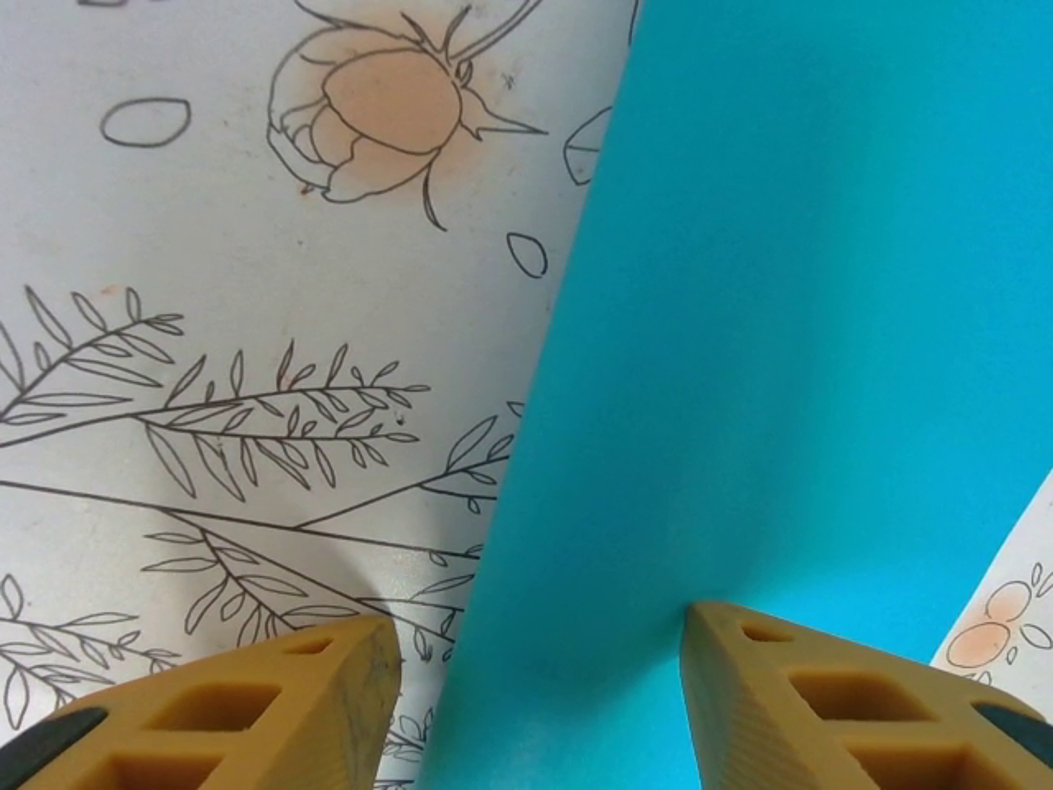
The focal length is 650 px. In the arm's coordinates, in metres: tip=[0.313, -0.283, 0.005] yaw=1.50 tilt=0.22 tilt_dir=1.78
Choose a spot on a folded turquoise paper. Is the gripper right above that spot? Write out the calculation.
Folded turquoise paper: at (790, 329)
Spot straight below the gripper: (532, 636)
Error right in the image ~ 0.032 m
Error up in the image ~ 0.044 m
Image right, in the arm's axes = (cos(yaw), sin(yaw)) = (cos(1.50), sin(1.50)) = (0.071, 0.997)
Image up, in the arm's axes = (-sin(yaw), cos(yaw)) = (-0.997, 0.071)
Move = error right * image right + error up * image up = 0.032 * (0.071, 0.997) + 0.044 * (-0.997, 0.071) = (-0.042, 0.035) m
Goal = tip + move = (0.313, -0.283) + (-0.042, 0.035) = (0.271, -0.248) m
Length of the move = sqrt((-0.042)**2 + 0.035**2) = 0.055 m
Lined up (within 0.02 m)? 0.055 >= 0.02, so no
